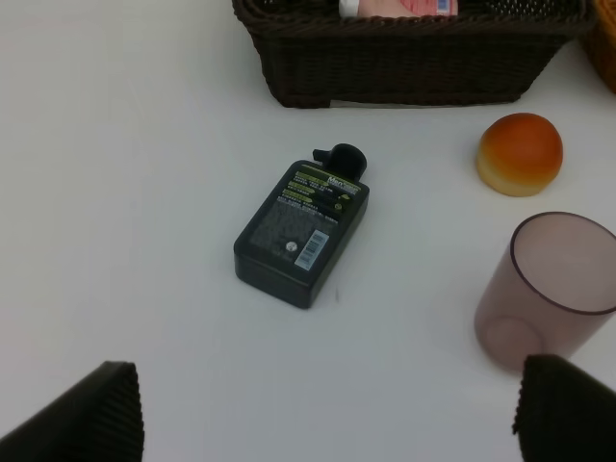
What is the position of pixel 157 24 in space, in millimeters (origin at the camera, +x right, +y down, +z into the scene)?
(-155, -210, 587)

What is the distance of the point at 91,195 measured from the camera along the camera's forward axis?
0.457 meters

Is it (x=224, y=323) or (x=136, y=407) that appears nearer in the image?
(x=136, y=407)

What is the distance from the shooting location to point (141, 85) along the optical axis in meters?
0.535

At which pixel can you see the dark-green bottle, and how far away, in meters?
(304, 225), 0.409 meters

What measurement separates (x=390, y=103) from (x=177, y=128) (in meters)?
0.191

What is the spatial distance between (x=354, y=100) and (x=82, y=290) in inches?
11.02

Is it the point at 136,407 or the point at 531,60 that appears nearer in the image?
the point at 136,407

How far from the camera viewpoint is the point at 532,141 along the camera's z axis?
0.461m

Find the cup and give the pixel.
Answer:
(546, 291)

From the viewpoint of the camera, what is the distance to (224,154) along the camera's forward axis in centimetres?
49.2

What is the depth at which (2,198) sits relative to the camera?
45.0cm

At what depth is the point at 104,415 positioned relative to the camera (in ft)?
0.340

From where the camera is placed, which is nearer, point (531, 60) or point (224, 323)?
point (224, 323)

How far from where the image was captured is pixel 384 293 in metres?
0.423

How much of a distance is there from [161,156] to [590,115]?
1.288 ft

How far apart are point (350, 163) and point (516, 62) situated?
0.171 meters

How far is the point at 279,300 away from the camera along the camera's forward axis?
414 mm

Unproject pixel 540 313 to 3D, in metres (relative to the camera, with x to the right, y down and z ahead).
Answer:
(0.124, 0.043, 0.322)
